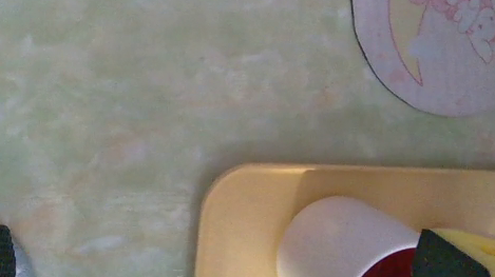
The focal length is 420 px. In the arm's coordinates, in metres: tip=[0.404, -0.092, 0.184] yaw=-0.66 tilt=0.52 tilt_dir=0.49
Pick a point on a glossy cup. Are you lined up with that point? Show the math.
Glossy cup: pixel (323, 257)
Spot straight below the gripper: (150, 129)
Error right in the picture ≈ 0.091 m
Error up in the picture ≈ -0.066 m
Picture right, in the arm's axes = (cos(yaw), sin(yaw)) = (cos(-0.66), sin(-0.66)) = (0.790, -0.613)
Picture up, in the arm's axes = (-sin(yaw), cos(yaw)) = (0.613, 0.790)
Move = error right · picture right + error up · picture up = 0.091 · (0.790, -0.613) + (-0.066) · (0.613, 0.790) = (0.031, -0.108) m
Goal = tip + move = (0.404, -0.092) + (0.031, -0.108) = (0.435, -0.200) m
Distance to move = √(0.031² + (-0.108)²) = 0.112 m
Lined up (within 0.02 m)? 0.112 ≥ 0.02, so no
